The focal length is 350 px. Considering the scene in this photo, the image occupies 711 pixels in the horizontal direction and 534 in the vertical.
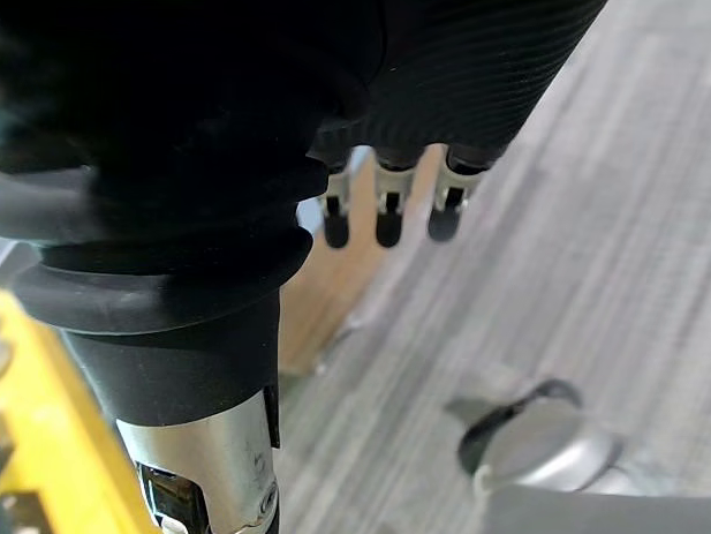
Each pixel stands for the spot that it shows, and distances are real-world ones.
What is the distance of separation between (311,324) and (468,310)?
26.1 centimetres

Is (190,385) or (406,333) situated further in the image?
(406,333)

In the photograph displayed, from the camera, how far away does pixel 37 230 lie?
4.5 centimetres

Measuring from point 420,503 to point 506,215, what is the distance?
1.509 feet

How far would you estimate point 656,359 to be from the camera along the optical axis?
1.471 ft

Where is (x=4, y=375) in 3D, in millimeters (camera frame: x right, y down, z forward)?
(-634, 195, 586)

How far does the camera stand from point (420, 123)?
3.46 inches

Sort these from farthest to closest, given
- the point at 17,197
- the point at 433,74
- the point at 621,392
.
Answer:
1. the point at 621,392
2. the point at 433,74
3. the point at 17,197

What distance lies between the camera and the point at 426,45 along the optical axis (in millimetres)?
65

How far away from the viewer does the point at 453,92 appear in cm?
7.8

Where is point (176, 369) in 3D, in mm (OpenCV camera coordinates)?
(-31, 18, 59)

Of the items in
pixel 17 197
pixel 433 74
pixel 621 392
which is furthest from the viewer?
pixel 621 392

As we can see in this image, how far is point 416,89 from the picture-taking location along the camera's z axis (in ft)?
0.25

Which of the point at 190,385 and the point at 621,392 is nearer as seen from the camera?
the point at 190,385

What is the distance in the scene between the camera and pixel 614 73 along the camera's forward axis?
613 millimetres

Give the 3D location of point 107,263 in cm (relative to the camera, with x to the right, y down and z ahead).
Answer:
(-3.7, 0.0, 5.0)

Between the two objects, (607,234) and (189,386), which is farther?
(607,234)

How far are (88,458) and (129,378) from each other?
0.64 m

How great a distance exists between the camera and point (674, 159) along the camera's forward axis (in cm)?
53.0

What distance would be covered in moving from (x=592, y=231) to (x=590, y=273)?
0.07 meters

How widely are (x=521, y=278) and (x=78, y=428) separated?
2.466 feet

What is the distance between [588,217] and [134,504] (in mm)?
801

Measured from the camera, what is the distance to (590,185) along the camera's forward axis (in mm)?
561
